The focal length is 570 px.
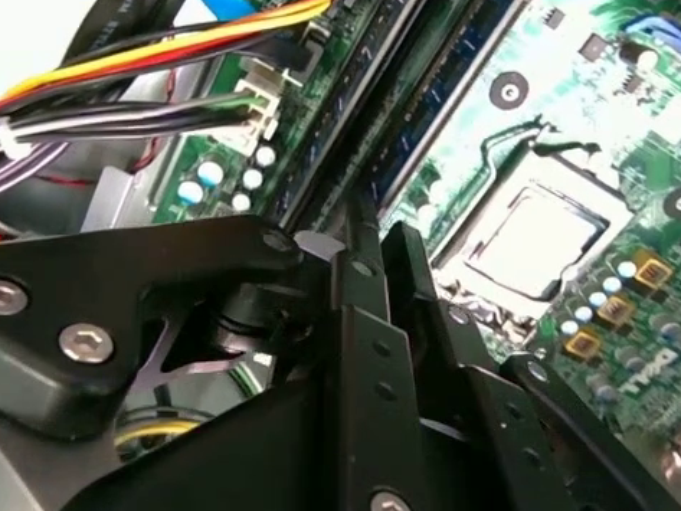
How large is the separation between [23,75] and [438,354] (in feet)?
0.540

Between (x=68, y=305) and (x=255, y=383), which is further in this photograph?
(x=255, y=383)

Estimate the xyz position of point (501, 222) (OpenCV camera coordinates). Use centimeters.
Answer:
(5.4, -1.1, 19.2)

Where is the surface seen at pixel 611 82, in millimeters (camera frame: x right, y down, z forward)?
(82, -52, 175)

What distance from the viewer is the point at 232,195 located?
0.182 meters

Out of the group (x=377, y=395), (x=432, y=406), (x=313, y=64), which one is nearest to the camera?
(x=377, y=395)

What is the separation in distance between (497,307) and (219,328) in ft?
0.427

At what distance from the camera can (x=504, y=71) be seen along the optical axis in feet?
0.565

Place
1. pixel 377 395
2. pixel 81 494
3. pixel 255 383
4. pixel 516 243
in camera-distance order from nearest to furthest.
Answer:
pixel 81 494 < pixel 377 395 < pixel 516 243 < pixel 255 383

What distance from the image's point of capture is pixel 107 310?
7.9 cm

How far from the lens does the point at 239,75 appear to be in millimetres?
166

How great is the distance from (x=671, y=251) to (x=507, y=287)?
0.060m

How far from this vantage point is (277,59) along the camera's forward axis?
0.136 m

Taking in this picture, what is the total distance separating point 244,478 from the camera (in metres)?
0.068

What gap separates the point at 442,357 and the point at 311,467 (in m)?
0.046

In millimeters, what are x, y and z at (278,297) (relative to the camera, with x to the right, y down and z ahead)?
(-12, 8, 109)

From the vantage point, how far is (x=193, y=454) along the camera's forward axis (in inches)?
2.69

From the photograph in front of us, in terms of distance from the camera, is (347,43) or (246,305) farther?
(347,43)

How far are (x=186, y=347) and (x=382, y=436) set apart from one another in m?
0.048

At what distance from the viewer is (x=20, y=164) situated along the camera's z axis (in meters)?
0.134

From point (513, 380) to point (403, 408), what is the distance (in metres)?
0.044

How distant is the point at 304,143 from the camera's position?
174 millimetres

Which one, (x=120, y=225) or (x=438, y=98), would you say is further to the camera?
(x=120, y=225)
